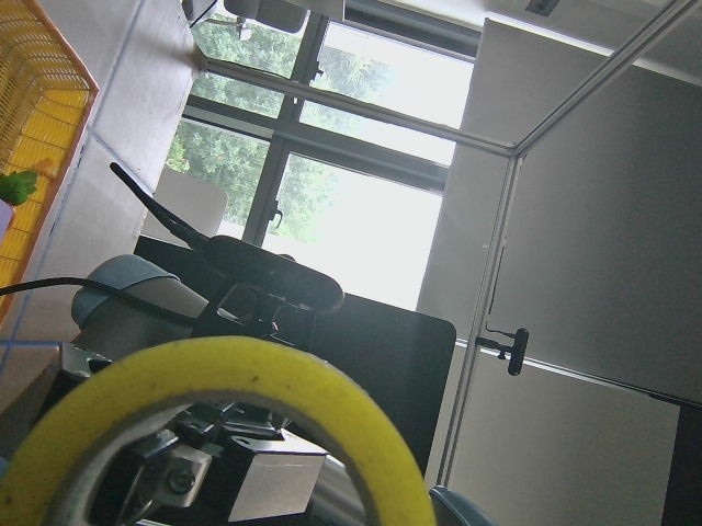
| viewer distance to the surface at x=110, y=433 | 10.5 centimetres |
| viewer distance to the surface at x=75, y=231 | 98.9 centimetres |
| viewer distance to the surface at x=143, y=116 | 115.3 centimetres |
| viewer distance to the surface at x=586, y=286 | 263.4 centimetres |
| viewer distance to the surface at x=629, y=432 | 252.2 centimetres |
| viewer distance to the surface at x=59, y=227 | 92.6 centimetres |
